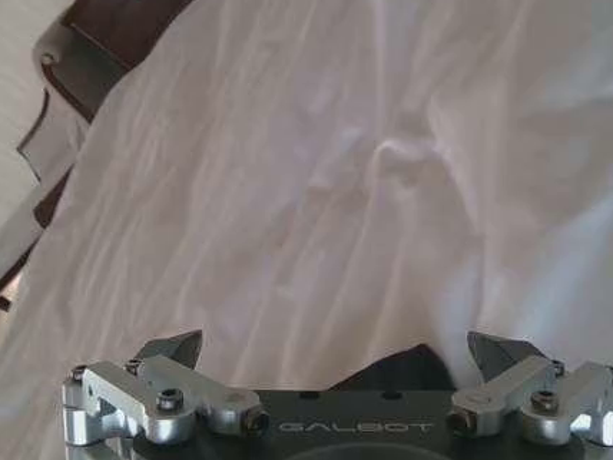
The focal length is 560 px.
The shirt at pixel <410, 370> is at a depth of 28.3 centimeters.
Measured from the camera, the closer of point <12, 449> and point <65, 228> is point <12, 449>.
The camera sees point <474, 169> at a depth of 32.6 centimeters.
The estimated depth of point <209, 285> from the camera is 49.7 centimeters.
The z-distance from the camera to point <592, 356> is 22.2 centimeters.
Depth-wise, of point <358, 212> and point <612, 133>, the nearer is point <612, 133>.
